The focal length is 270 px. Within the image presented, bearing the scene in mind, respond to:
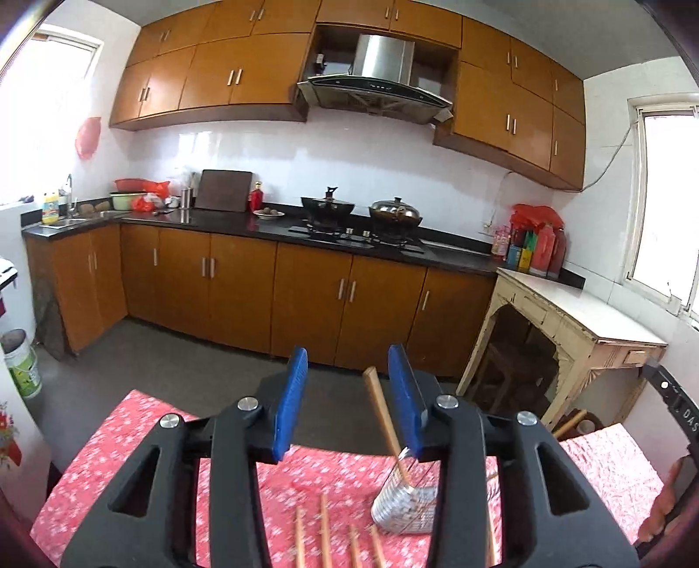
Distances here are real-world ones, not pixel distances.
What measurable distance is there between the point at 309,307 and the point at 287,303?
11.9cm

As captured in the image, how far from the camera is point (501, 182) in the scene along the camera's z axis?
1.634 metres

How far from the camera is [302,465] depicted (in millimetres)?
323

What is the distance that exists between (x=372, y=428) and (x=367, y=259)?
79.7 cm

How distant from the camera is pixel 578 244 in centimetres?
134.1

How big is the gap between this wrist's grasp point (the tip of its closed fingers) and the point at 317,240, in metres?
1.159

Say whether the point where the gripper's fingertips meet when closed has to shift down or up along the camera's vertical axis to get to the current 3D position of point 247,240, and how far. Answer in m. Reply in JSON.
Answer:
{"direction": "up", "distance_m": 0.246}

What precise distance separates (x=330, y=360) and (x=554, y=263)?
1.599 metres

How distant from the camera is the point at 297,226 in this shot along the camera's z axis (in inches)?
57.60

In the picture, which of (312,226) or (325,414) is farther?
(312,226)

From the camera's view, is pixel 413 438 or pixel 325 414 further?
pixel 325 414

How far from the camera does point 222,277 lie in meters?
1.304

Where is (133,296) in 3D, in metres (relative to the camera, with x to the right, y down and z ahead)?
(-1.427, 0.079, 1.362)

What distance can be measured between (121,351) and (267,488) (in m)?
1.481

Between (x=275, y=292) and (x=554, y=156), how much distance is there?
1.914 metres

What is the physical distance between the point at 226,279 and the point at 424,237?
1.268 metres

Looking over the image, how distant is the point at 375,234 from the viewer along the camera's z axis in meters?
1.480

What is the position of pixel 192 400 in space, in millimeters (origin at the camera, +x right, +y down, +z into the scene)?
(-720, 536, 1002)

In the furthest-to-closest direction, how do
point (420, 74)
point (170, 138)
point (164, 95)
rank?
point (170, 138) → point (420, 74) → point (164, 95)

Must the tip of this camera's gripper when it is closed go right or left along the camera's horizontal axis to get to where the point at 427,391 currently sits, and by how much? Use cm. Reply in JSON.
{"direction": "right", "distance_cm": 2.7}

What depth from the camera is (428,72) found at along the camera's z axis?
1399mm

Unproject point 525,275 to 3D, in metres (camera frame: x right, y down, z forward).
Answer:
(0.945, -0.044, 1.220)

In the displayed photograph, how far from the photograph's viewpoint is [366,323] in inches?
54.15

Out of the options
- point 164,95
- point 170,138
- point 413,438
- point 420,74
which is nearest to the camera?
point 413,438

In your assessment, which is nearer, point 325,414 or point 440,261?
point 325,414

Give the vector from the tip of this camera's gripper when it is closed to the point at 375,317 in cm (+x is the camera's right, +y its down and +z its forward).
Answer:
(13.8, 13.7, 123.3)

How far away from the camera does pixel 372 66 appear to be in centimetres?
115.7
